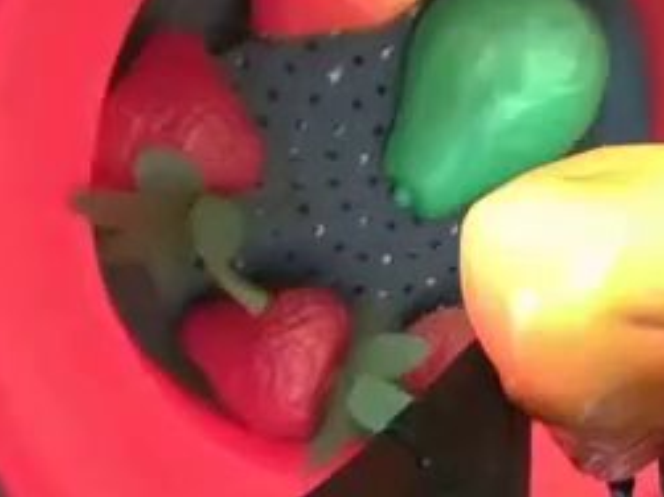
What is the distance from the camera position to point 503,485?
69mm

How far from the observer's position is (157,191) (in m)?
0.161

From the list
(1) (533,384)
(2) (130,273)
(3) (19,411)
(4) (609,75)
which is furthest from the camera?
(4) (609,75)

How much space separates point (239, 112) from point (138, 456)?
0.065 metres

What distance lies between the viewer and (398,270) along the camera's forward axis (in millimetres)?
217

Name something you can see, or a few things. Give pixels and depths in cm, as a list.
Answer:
- strainer (25,136): 13.1 cm
- yellow-orange fruit (620,278): 6.6 cm

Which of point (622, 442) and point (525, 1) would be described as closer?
point (622, 442)

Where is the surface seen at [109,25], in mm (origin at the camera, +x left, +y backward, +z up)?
(34, -145, 36)

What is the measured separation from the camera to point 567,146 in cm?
20.1

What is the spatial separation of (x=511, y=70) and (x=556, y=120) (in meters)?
0.016

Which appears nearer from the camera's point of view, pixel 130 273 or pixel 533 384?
pixel 533 384

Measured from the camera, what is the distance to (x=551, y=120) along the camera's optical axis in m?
0.192

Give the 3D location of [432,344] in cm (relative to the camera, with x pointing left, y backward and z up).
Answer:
(-2.4, -19.8, -2.2)

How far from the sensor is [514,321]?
7.2 cm

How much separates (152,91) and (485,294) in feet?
0.334

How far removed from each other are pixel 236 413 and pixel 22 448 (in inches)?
2.45

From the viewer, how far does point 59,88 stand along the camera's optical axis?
13.9cm

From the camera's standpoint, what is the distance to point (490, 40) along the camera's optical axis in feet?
0.613
